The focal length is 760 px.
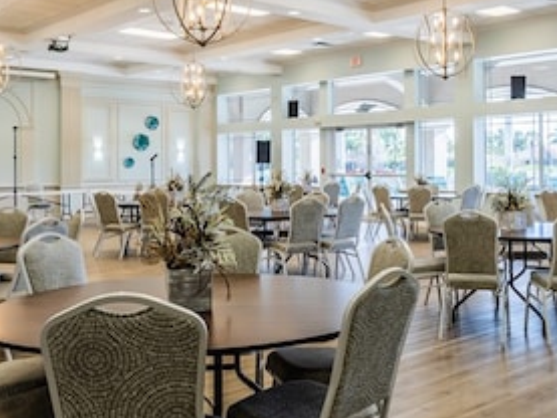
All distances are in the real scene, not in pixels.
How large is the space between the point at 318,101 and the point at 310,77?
0.59m

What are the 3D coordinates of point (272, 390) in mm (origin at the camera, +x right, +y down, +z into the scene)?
(-20, 655, 2698)

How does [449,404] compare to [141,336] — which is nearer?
[141,336]

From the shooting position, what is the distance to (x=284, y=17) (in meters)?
13.0

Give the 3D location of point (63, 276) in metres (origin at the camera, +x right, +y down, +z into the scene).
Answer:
(-1.05, 0.33, 3.77)

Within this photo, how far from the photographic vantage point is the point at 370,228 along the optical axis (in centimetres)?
1423

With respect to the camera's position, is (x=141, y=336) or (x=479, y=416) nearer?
(x=141, y=336)

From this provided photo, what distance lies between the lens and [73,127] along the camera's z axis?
17137mm

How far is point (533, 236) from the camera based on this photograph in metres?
5.91

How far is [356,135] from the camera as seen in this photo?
1656 cm

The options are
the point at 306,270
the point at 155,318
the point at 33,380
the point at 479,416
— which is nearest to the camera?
the point at 155,318

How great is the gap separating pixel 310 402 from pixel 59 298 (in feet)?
3.80

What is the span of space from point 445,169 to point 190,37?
9430 millimetres

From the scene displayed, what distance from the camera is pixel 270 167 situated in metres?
18.2

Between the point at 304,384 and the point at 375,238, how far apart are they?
1042cm

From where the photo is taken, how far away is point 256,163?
18700 mm

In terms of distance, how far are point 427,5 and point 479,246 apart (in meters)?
6.44

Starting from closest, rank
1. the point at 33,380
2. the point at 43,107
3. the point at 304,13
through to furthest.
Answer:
1. the point at 33,380
2. the point at 304,13
3. the point at 43,107

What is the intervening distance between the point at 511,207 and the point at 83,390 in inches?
200

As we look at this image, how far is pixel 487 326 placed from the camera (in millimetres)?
6028

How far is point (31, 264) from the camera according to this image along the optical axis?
3576mm

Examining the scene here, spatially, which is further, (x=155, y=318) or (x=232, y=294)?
(x=232, y=294)

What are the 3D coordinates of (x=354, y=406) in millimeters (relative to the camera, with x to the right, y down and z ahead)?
(245, 632, 2379)
